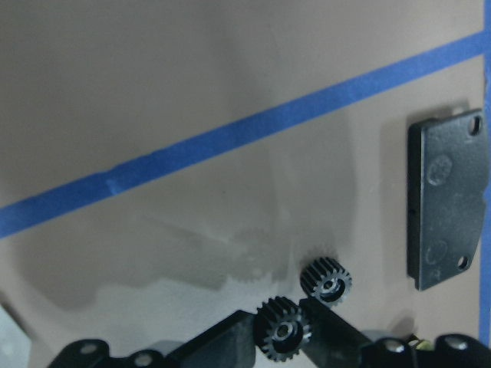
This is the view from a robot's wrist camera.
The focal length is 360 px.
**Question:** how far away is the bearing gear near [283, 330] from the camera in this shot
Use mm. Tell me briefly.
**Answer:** Its depth is about 131mm.

